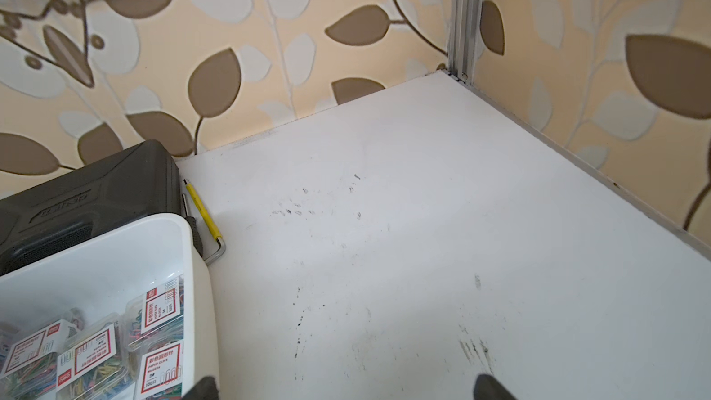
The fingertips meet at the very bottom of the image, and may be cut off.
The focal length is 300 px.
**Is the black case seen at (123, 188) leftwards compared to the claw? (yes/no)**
Yes.

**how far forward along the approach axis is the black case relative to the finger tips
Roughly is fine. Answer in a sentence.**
Measured along the approach axis, the fingertips are short of the black case by 285 mm.

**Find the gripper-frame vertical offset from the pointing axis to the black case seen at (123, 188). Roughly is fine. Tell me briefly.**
Move 42 mm down.

